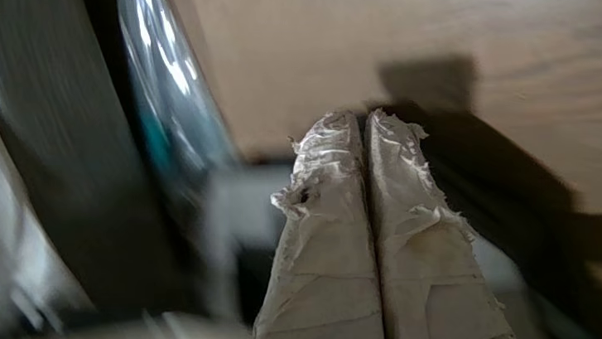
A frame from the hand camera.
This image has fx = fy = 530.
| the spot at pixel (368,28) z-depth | 30.0 inches |
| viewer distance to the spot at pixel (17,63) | 30.7 inches |
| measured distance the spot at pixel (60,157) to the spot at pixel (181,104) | 8.8 inches |
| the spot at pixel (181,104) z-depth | 37.7 inches |
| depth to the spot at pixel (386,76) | 30.6 inches |
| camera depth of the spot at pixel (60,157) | 32.8 inches |
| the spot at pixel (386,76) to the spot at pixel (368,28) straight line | 2.9 inches |
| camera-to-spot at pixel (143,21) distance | 36.9 inches |
